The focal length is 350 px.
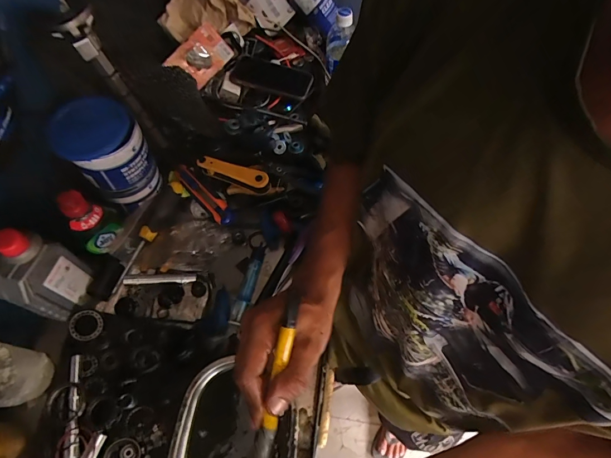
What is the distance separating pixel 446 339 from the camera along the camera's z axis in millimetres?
294

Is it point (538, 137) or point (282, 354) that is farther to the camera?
point (282, 354)

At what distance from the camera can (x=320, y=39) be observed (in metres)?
0.743

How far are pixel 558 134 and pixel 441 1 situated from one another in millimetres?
100

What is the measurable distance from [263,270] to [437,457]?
34.7 cm

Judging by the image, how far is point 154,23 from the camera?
64.3 centimetres

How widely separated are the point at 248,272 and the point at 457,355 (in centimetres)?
35.0

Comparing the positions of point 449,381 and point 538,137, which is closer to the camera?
point 538,137

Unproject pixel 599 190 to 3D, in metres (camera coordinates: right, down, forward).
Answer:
(0.135, -0.018, 0.159)

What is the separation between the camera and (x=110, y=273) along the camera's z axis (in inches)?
21.01

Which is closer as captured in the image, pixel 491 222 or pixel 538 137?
pixel 538 137

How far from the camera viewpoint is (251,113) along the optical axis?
2.110ft

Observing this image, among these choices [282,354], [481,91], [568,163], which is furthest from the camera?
[282,354]

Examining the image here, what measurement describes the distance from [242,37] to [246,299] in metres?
0.526

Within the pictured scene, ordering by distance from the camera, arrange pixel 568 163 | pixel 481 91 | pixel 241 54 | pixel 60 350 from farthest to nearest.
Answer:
pixel 241 54 → pixel 60 350 → pixel 481 91 → pixel 568 163

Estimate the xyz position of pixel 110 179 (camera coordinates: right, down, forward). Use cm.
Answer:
(-27.4, -6.9, 48.6)

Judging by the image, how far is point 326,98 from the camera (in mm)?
398

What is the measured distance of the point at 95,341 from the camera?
50.2 centimetres

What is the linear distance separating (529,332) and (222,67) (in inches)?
26.24

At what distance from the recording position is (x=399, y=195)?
256 mm

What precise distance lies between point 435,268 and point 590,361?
9.7 centimetres

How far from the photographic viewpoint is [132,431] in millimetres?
456

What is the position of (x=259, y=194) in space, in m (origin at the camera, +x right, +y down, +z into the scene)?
(-0.079, -0.059, 0.597)
